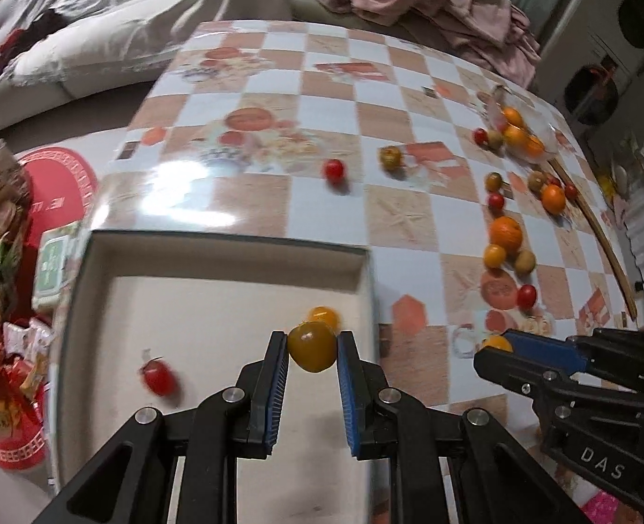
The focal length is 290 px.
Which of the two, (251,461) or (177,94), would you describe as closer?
(251,461)

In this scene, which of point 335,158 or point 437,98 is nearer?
point 335,158

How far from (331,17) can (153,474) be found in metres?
1.007

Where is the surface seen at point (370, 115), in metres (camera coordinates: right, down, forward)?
(0.057, -0.167, 0.298)

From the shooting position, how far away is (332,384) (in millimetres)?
183

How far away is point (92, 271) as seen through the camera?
6.64 inches

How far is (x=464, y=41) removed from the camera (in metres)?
0.621

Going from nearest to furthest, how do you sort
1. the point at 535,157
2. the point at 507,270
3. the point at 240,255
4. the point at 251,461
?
1. the point at 251,461
2. the point at 240,255
3. the point at 507,270
4. the point at 535,157

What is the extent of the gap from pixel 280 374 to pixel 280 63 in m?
0.388

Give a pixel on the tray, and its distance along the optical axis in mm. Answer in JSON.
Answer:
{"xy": [226, 245], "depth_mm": 188}

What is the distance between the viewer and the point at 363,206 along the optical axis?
9.74 inches

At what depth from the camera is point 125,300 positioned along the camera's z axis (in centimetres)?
18.2

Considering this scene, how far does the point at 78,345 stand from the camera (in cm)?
14.8

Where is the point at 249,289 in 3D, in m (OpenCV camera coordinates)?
(-0.052, 0.019, 0.202)

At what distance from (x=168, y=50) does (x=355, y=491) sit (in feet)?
3.902

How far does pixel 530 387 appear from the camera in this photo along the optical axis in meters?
0.098

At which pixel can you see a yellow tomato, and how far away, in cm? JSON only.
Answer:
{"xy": [312, 346], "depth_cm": 11.0}

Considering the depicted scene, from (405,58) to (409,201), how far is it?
12.15 inches

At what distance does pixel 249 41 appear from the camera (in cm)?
34.2
